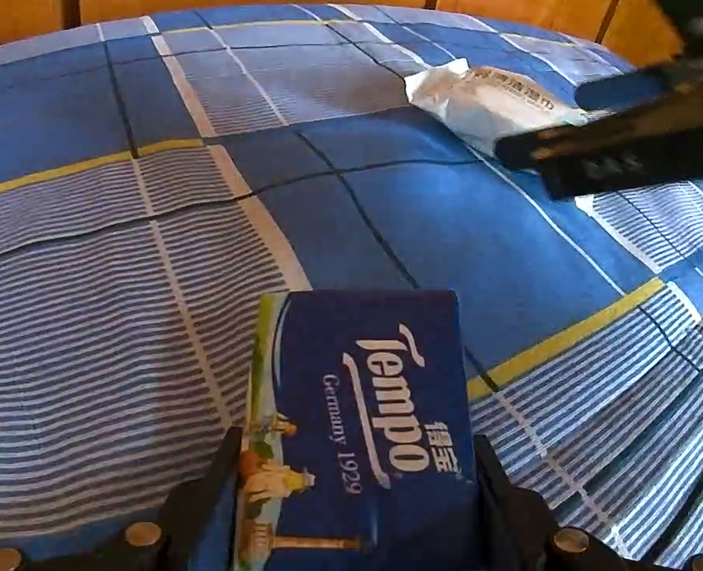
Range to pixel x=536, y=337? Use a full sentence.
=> Pixel x=536, y=337 has a depth from the camera of 16.6 centimeters.
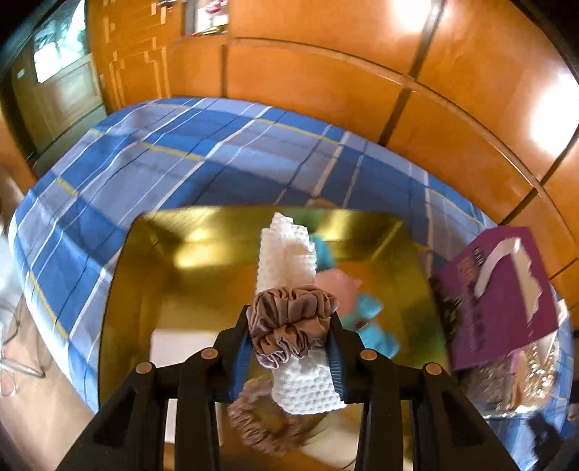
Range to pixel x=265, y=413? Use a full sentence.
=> Pixel x=265, y=413 has a depth from the camera of 13.8 centimeters.
